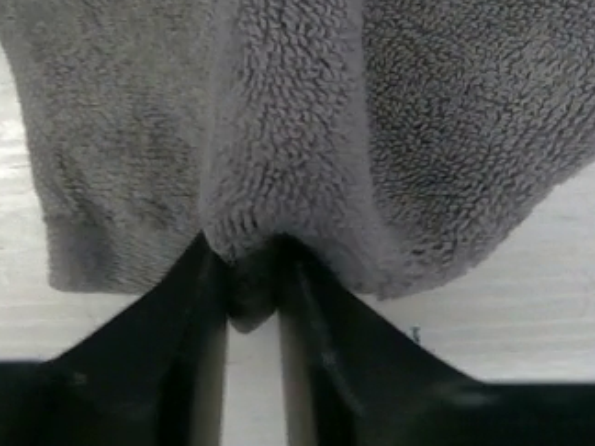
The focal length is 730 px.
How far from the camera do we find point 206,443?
92 mm

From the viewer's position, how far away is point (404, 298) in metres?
0.158

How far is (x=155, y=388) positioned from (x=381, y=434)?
0.102 feet

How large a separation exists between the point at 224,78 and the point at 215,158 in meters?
0.014

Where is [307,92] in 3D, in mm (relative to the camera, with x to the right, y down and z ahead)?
(2, -21, 118)

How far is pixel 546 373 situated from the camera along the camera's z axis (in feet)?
0.540

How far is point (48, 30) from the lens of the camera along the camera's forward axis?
132 mm

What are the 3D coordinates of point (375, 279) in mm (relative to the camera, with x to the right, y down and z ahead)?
(15, 11, 144)

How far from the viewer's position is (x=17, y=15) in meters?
0.131

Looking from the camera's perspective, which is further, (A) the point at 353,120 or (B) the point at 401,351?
(A) the point at 353,120

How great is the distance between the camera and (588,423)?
1.34 inches

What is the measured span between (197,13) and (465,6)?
0.048 m

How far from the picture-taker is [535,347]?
0.162 metres

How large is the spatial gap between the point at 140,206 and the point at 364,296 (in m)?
0.051

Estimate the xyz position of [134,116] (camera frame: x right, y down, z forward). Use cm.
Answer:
(-3.2, -2.1, 13.8)

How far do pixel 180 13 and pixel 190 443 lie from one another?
8.1 cm

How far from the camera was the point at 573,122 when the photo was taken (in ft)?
0.432

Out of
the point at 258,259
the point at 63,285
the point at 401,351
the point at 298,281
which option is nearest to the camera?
the point at 401,351

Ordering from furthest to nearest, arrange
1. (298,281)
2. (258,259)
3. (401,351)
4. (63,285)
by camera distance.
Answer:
(63,285) > (258,259) > (298,281) > (401,351)

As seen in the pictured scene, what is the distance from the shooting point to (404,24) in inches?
5.13

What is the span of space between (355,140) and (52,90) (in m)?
0.060

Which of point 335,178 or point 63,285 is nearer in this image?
point 335,178

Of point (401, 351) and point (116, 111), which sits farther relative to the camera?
point (116, 111)
